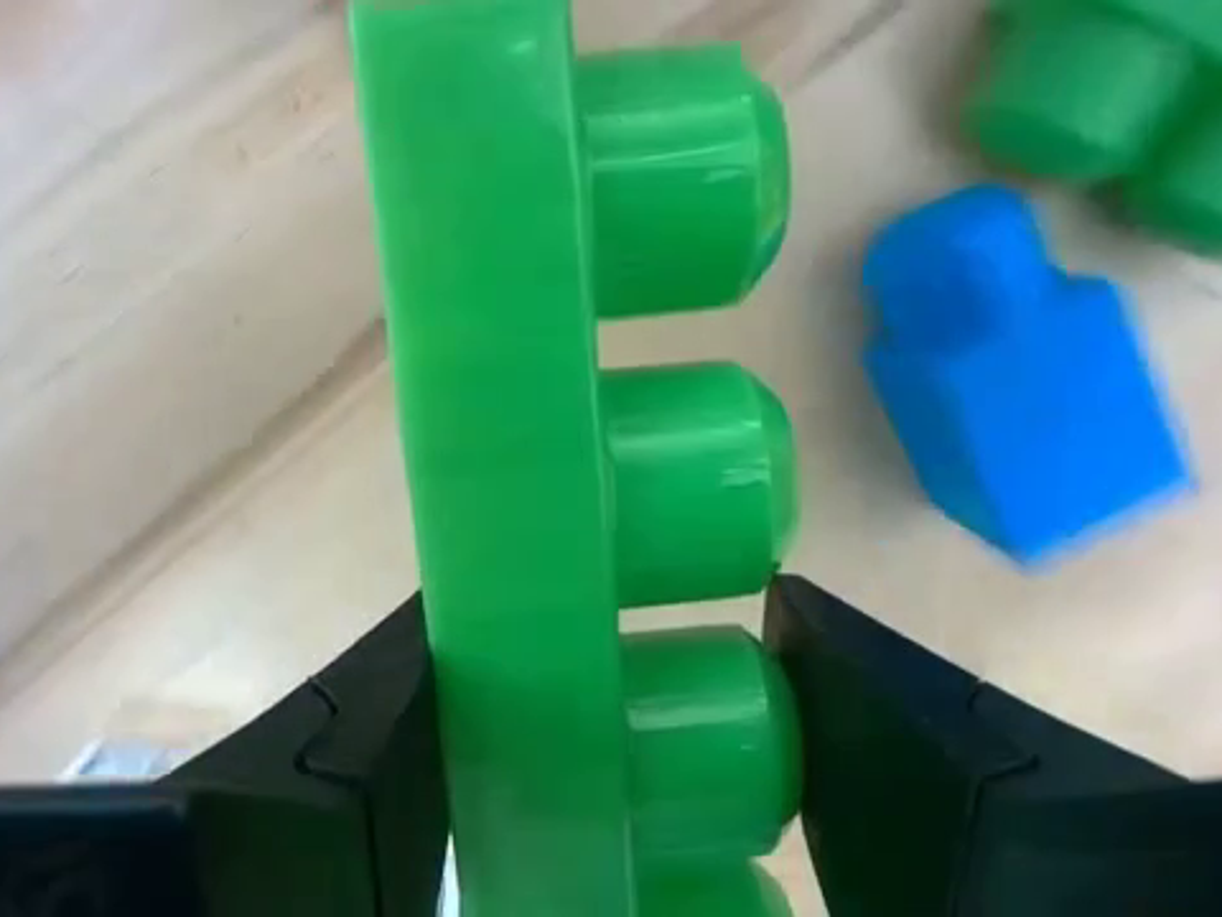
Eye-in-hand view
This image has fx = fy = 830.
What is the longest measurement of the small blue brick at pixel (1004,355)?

61 millimeters

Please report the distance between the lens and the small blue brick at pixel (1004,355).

132 millimeters

